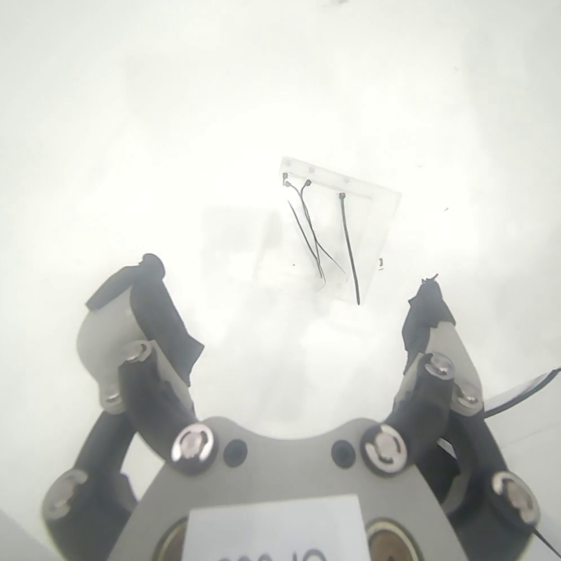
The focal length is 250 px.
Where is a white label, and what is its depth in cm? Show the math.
Location: (310, 536)
Edges: (186, 534), (365, 534)
Apparent span = 365 - 186 = 179 px
Actual span ~ 3.3 cm
Distance from the camera = focal length * actual span / apparent span = 250 * 3.3 / 179 = 4.6 cm
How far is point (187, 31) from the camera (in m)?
0.19
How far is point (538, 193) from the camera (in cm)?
23.8
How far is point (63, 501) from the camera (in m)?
0.06
